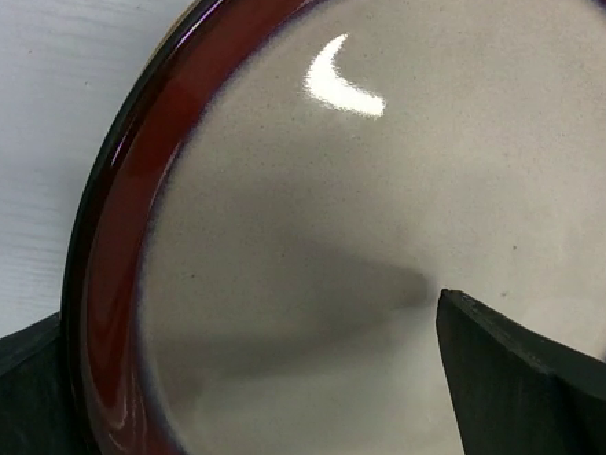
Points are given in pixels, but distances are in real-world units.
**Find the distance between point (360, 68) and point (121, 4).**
Estimated: 7.7 cm.

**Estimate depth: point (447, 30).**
13.4 cm, roughly.

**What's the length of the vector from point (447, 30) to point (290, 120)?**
About 4.5 cm, straight-line.

